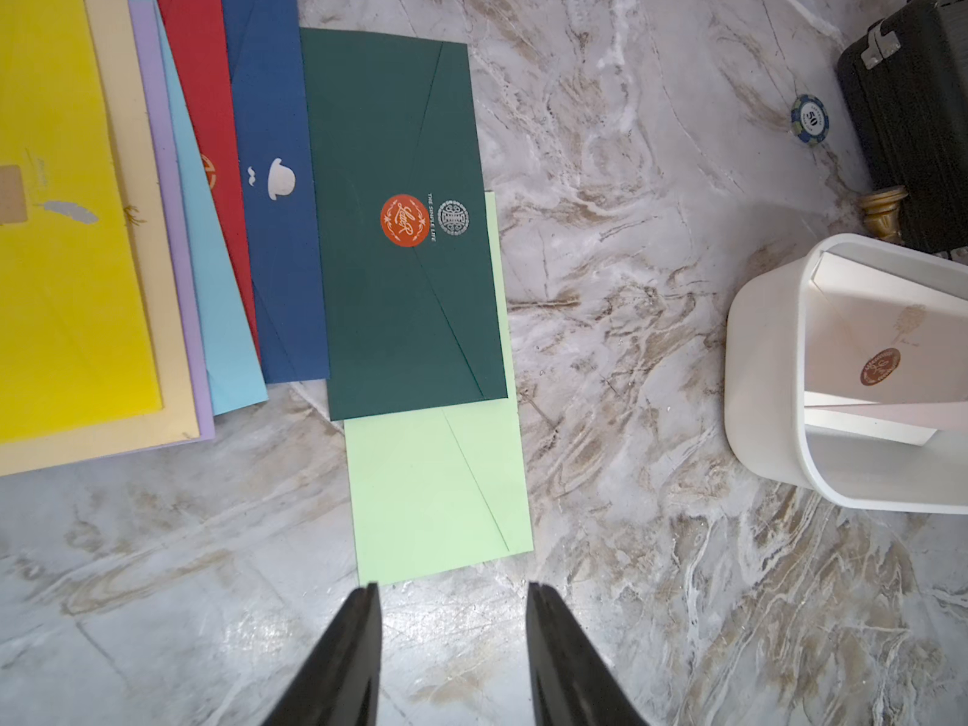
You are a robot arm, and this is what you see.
[request] To separate the light green envelope at column 436, row 462 from the navy envelope at column 262, row 23 by inserting the gripper between them, on which side of the light green envelope at column 436, row 462 does it enter in the image, left or right?
[reply] Left
[request] If objects were handed over in order from the top of the image to the bottom, which of the light green envelope at column 436, row 462 or the navy envelope at column 262, row 23 would be handed over first?
[reply] The navy envelope
[request] After mirroring the image left-to-right, would the navy envelope at column 262, row 23 sit to the left or right of the light green envelope at column 436, row 462?
[reply] Right
[request] Rotating the picture 90 degrees counterclockwise, which would sit farther left, the orange round seal at column 404, row 211 or the navy envelope at column 262, row 23?
[reply] The navy envelope
